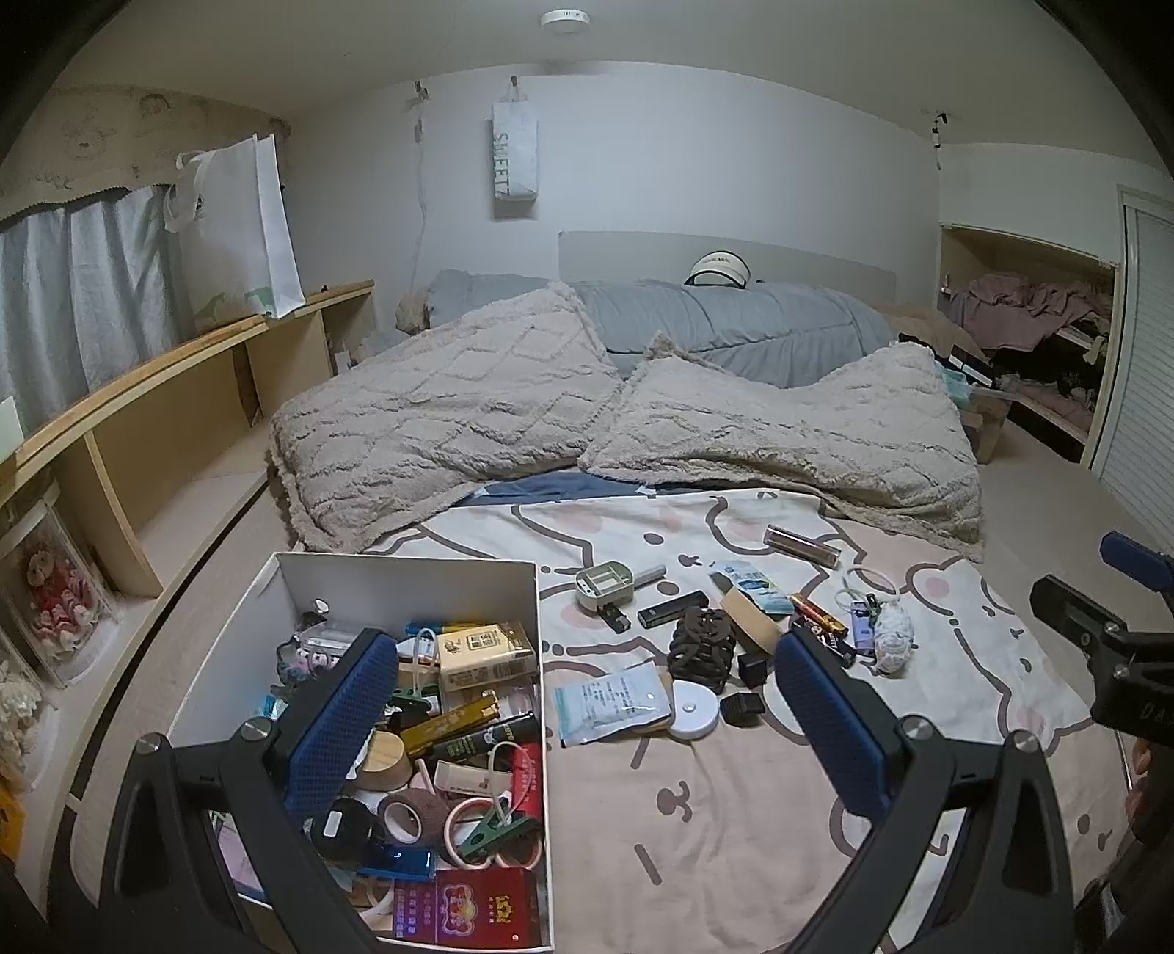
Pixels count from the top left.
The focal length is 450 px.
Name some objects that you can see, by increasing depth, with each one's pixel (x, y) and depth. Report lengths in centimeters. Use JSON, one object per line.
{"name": "brown tape roll", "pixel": [409, 817], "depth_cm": 21.7}
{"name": "brown tape roll", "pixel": [387, 766], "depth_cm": 24.8}
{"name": "small yellow cardboard box", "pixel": [476, 656], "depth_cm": 32.2}
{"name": "white round tape measure", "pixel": [696, 708], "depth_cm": 35.0}
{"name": "white plastic packet", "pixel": [593, 709], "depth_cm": 35.6}
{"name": "white fluffy keychain", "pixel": [894, 629], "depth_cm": 36.7}
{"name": "black braided cord bundle", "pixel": [701, 647], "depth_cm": 38.4}
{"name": "white storage box", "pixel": [387, 594], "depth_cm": 38.8}
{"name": "brown tape roll", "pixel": [766, 632], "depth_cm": 39.4}
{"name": "white plastic packet", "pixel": [742, 574], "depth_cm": 48.4}
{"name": "beige quilted pillow", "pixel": [880, 437], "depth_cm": 60.3}
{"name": "beige quilted pillow", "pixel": [513, 388], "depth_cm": 75.5}
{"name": "white paper bag", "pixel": [515, 139], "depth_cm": 86.0}

